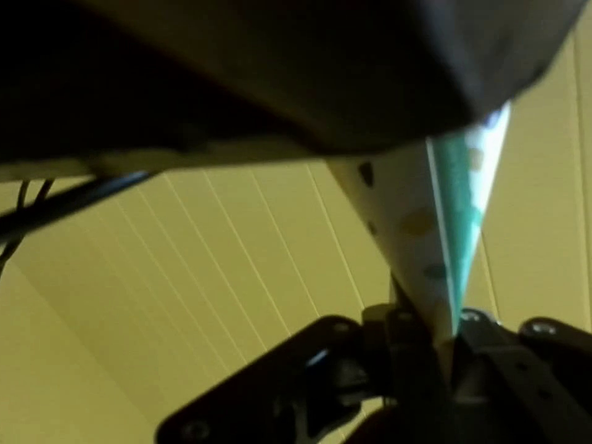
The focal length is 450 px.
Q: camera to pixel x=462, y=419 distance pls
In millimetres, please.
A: 87 mm.
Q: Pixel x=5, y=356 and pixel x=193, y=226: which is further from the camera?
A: Pixel x=5, y=356.
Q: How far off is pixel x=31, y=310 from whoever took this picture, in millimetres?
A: 1203 mm.
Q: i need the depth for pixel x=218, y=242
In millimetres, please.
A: 664 mm.
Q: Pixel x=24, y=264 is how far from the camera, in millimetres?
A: 1147 mm.
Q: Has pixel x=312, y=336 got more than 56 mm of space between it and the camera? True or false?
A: True.
